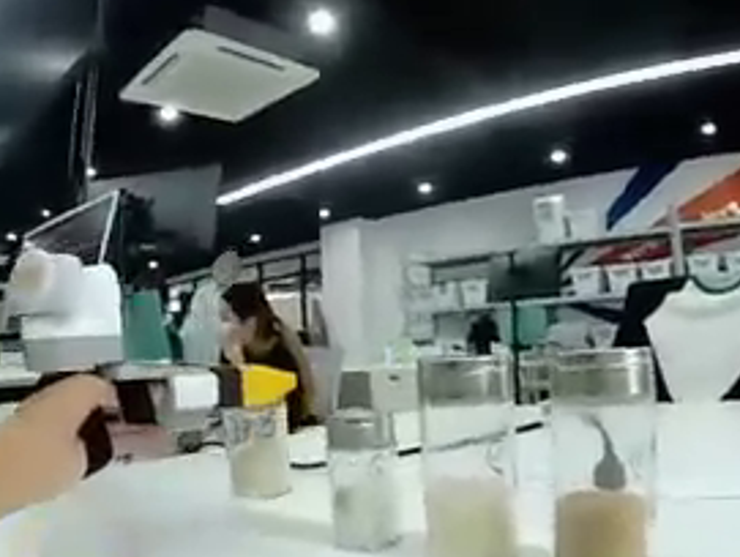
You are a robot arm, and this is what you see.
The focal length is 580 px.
camera depth of the spot at (370,167): 580 cm.
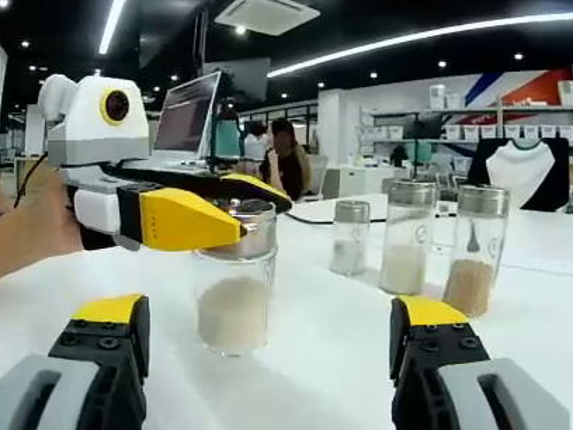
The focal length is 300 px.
camera depth of the spot at (354,291): 32 cm.
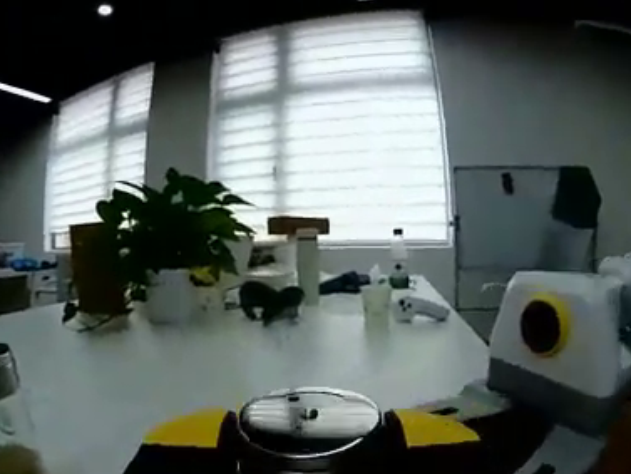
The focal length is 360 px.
camera depth of the spot at (474,213): 183 cm.
